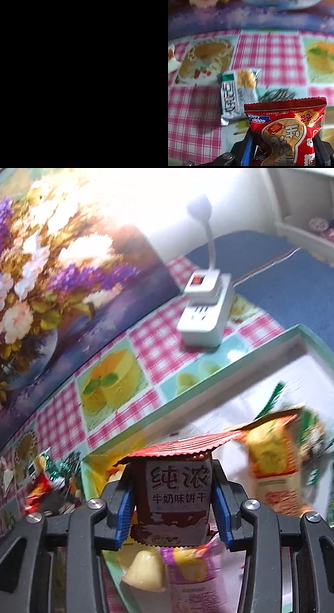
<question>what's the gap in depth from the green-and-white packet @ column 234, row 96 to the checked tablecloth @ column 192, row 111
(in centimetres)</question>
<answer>2.7cm</answer>
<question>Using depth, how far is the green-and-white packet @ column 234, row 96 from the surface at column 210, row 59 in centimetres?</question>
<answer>11.4cm</answer>
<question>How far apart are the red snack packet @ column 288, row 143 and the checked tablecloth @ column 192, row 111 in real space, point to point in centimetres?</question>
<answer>17.0cm</answer>
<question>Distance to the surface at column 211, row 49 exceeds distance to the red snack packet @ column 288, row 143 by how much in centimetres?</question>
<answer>18.7cm</answer>
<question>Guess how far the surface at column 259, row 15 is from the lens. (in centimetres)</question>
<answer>26.1cm</answer>
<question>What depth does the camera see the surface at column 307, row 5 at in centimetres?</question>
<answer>22.4cm</answer>
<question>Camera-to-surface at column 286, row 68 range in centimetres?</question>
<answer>22.0cm</answer>
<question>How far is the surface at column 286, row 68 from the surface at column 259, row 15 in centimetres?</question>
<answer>13.1cm</answer>
